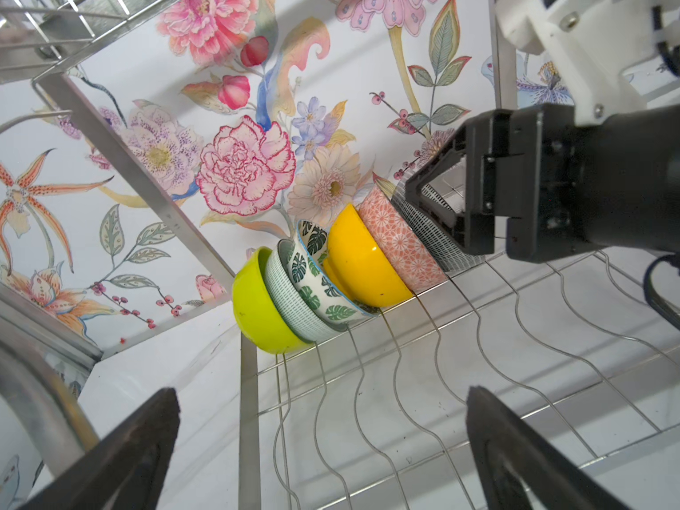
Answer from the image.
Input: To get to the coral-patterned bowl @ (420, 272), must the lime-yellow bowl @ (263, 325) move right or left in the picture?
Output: right
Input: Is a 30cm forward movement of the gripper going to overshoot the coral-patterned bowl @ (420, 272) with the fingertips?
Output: yes
